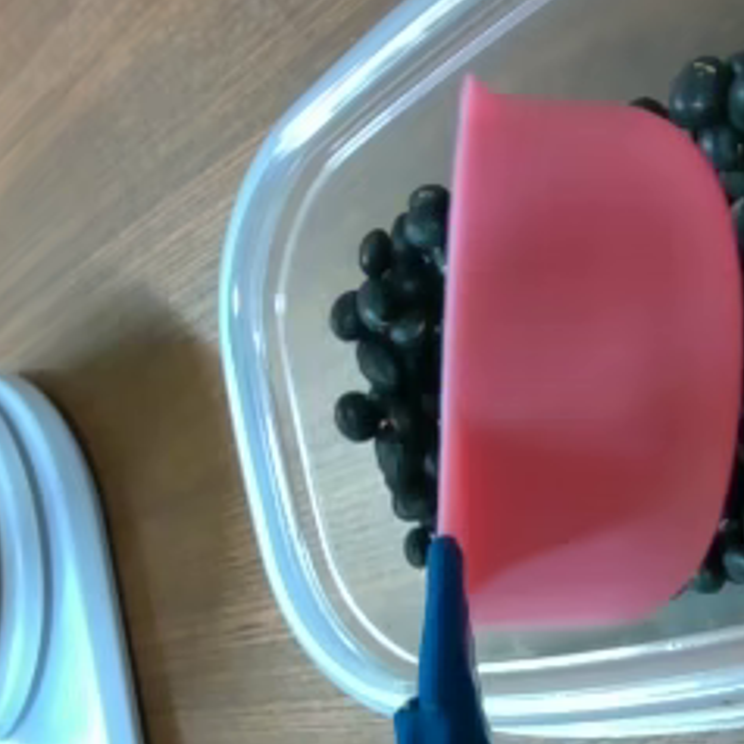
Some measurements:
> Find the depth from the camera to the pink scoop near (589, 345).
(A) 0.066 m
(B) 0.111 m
B
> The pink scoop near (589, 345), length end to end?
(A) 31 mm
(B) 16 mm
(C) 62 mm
C
